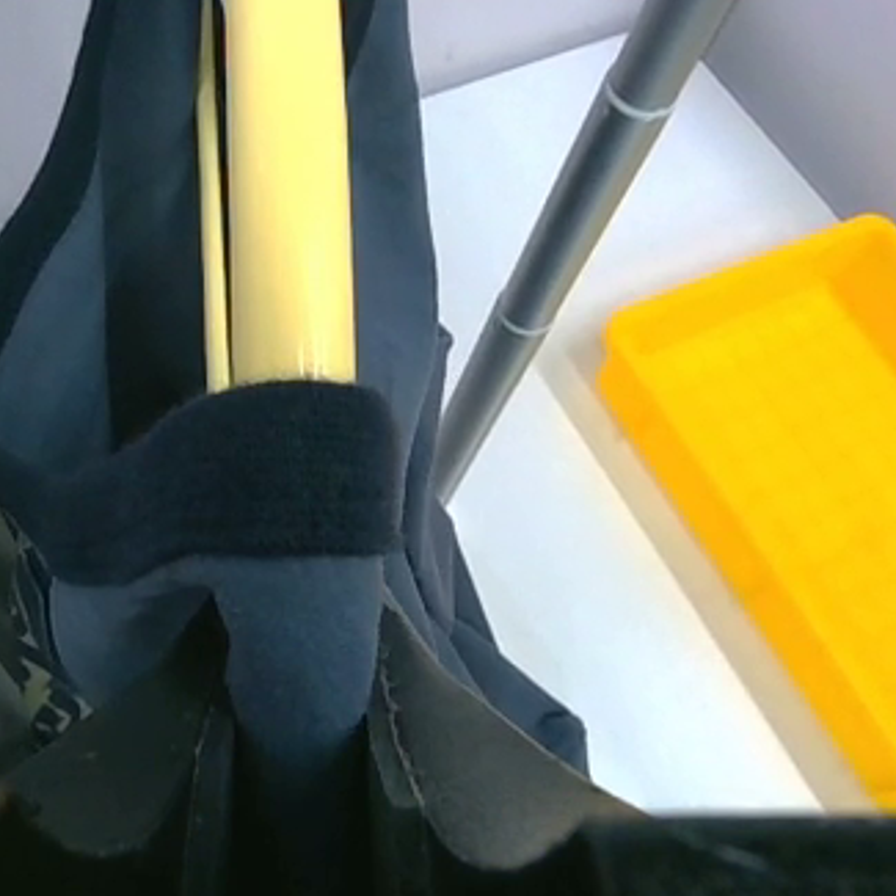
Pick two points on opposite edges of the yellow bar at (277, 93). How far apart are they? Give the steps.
Real size ≈ 1.1 cm
Edges: (230, 95), (343, 92)
Size in the image = √((343 - 230)² + (95 - 92)²) = 113 px
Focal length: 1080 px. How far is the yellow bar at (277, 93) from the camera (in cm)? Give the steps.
Depth = focal length × real size / size in the image = 1080 × 1.1 / 113 = 10.5 cm
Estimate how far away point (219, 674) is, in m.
0.108
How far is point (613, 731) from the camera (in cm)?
61.2
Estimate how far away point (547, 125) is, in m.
0.815
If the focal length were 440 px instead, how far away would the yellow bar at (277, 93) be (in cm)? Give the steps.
Depth = focal length × real size / size in the image = 440 × 1.1 / 113 = 4.3 cm
